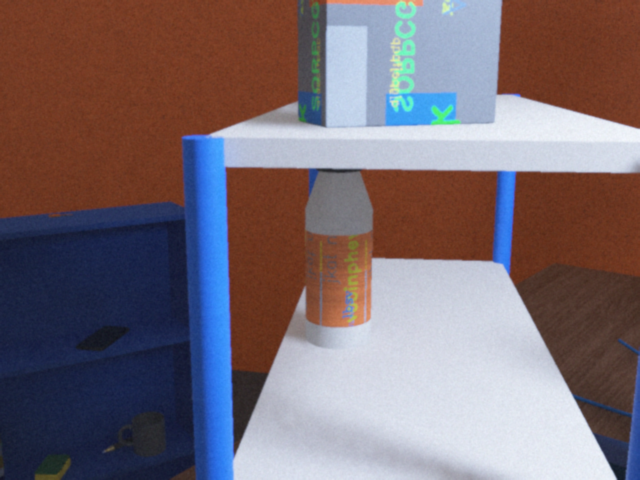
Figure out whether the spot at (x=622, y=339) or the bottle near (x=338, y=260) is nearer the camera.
the bottle near (x=338, y=260)

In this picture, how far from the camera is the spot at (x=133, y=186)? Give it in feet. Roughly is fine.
about 10 feet

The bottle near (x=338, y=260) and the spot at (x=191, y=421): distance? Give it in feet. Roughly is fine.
about 5 feet

